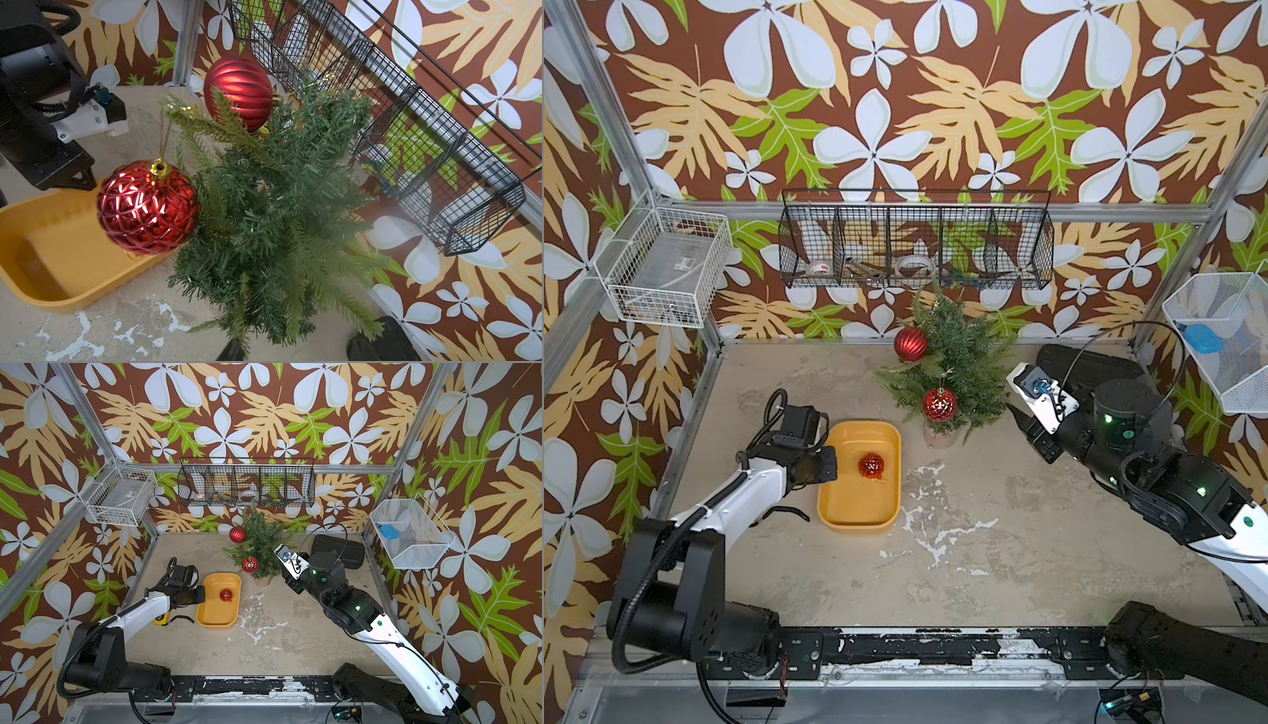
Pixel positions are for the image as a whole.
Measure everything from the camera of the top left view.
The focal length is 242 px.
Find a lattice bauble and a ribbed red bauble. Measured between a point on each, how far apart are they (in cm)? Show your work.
Lattice bauble: pixel (147, 208), depth ≈ 13.2 cm
Ribbed red bauble: pixel (239, 91), depth ≈ 18.5 cm
Difference across the image ≈ 9.3 cm
Depth difference = 18.5 − 13.2 = 5.3 cm
Total distance = √(difference across the image² + depth difference²) = √(9.3² + 5.3²) = 10.7 cm
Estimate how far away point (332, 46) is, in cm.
51.5
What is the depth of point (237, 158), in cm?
21.5
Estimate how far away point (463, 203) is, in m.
0.485
